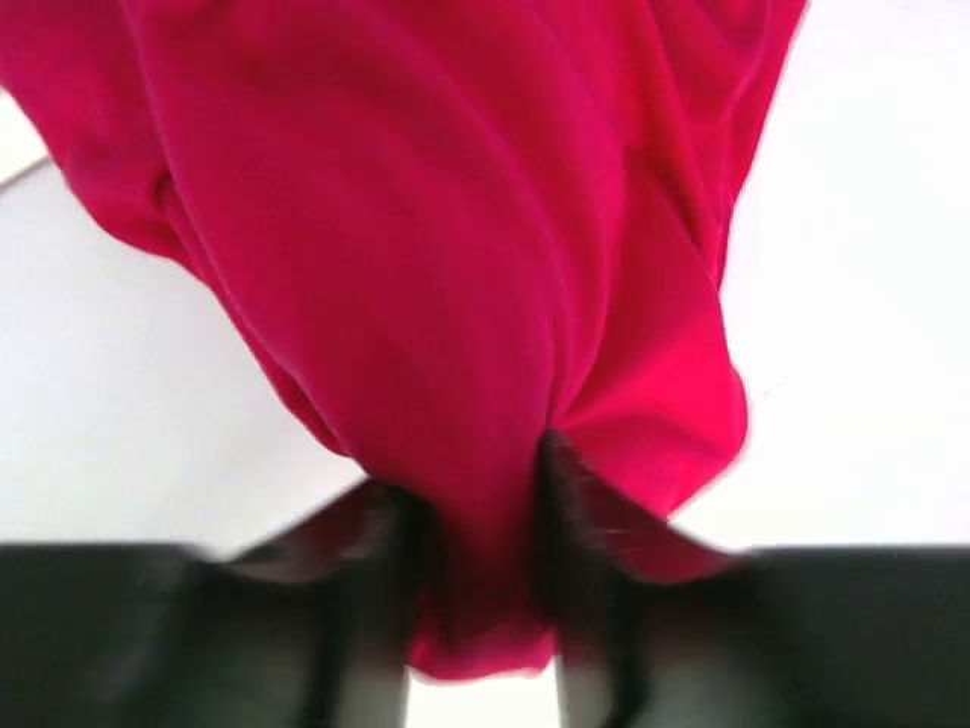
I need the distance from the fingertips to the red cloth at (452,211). 5.8 centimetres
